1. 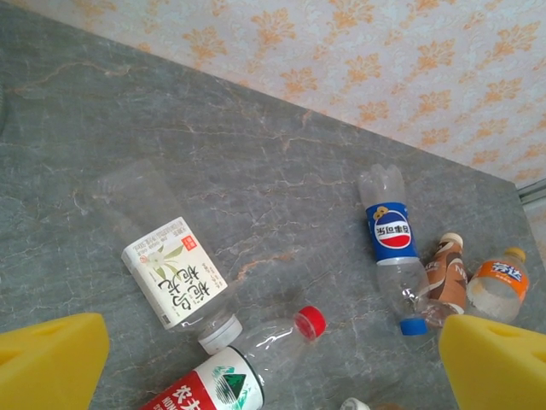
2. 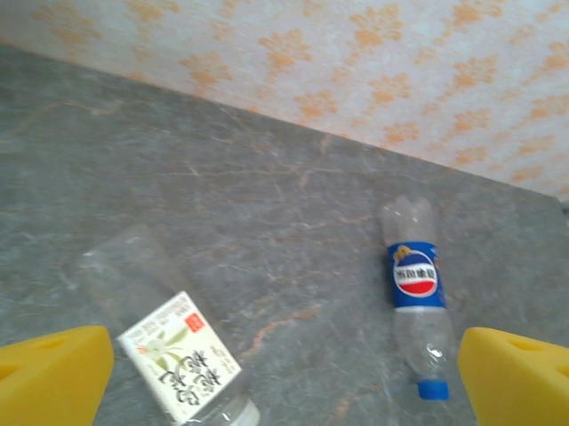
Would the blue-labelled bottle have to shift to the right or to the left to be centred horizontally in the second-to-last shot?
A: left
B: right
A
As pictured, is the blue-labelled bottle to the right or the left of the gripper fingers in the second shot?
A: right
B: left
A
